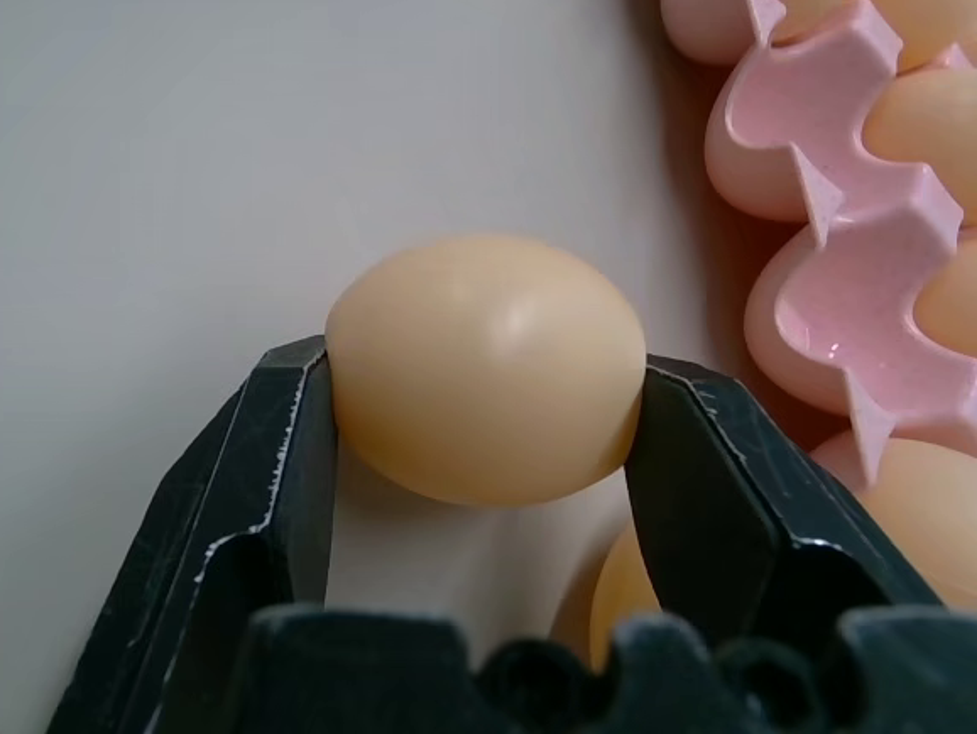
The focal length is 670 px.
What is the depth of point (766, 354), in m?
0.15
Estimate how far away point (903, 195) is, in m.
0.15
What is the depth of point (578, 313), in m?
0.08
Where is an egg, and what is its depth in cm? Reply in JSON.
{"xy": [484, 367], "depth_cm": 8.0}
